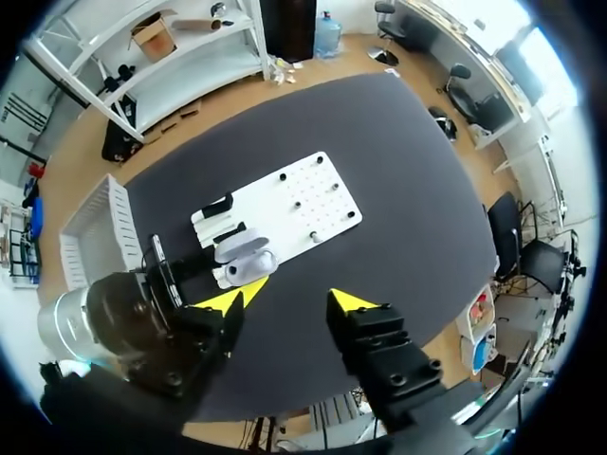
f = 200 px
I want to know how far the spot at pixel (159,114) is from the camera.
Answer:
42.7 inches
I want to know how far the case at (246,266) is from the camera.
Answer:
6.5 inches
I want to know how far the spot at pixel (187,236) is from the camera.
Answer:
14.3 inches
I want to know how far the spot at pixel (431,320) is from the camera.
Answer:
13.0 inches
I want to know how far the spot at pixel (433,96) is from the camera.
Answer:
49.8 inches
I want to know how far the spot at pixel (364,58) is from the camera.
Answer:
52.2 inches
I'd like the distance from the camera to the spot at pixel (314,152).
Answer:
15.3 inches
